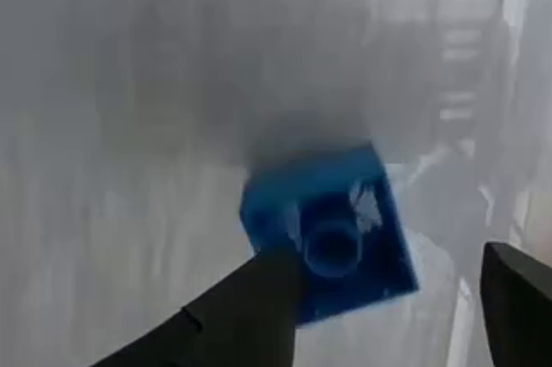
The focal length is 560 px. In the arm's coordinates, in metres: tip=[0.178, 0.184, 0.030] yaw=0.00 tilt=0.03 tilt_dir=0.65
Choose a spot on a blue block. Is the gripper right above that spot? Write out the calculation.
Blue block: pixel (318, 211)
Spot straight below the gripper: (388, 223)
Gap right in the image ≈ -0.016 m
Gap up in the image ≈ 0.004 m
Image right, in the arm's axes = (cos(yaw), sin(yaw)) = (cos(0.00), sin(0.00)) = (1.000, 0.000)
Image up, in the arm's axes = (-sin(yaw), cos(yaw)) = (0.000, 1.000)
Move = gap right × image right + gap up × image up = -0.016 × (1.000, 0.000) + 0.004 × (0.000, 1.000) = (-0.016, 0.004) m
Target = tip + move = (0.178, 0.184) + (-0.016, 0.004) = (0.162, 0.188) m
Length of the move = √((-0.016)² + 0.004²) = 0.016 m
Lined up (within 0.02 m)? 0.016 < 0.02, so yes
